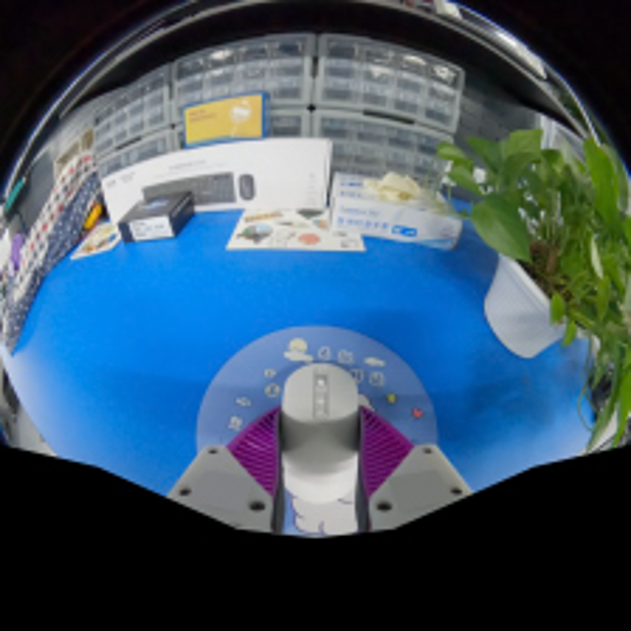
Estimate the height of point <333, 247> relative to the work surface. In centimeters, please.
0.0
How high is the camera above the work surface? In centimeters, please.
21.4
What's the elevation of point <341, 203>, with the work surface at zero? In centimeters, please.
5.5
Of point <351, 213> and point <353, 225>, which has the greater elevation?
point <351, 213>
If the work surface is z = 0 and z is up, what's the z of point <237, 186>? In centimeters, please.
5.2
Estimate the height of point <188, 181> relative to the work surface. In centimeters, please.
7.4
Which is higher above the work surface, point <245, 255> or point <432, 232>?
point <432, 232>
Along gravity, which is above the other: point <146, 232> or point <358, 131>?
point <358, 131>
